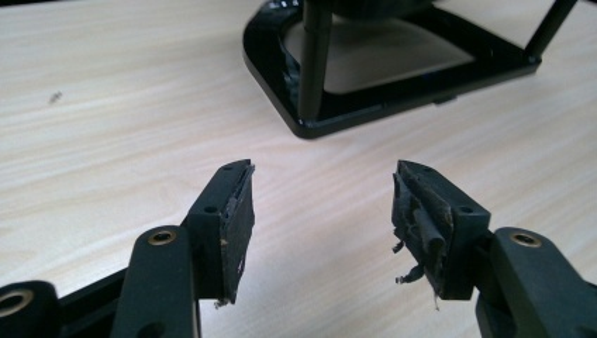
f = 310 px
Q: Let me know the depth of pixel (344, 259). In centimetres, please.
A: approx. 16.3 centimetres
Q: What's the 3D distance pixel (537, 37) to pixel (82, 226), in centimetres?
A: approx. 39.5 centimetres
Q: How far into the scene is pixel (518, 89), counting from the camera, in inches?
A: approx. 11.3 inches
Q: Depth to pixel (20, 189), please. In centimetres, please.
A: approx. 18.4 centimetres
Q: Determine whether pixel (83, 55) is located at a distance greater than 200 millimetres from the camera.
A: yes
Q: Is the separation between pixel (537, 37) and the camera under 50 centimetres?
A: yes
